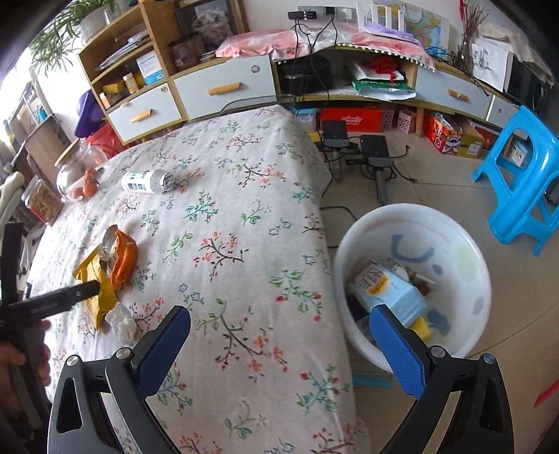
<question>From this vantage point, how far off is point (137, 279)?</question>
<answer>Its depth is about 20.7 cm.</answer>
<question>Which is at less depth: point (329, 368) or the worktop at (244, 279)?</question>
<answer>Point (329, 368) is nearer the lens.</answer>
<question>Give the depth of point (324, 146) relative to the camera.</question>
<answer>About 64.3 cm.</answer>
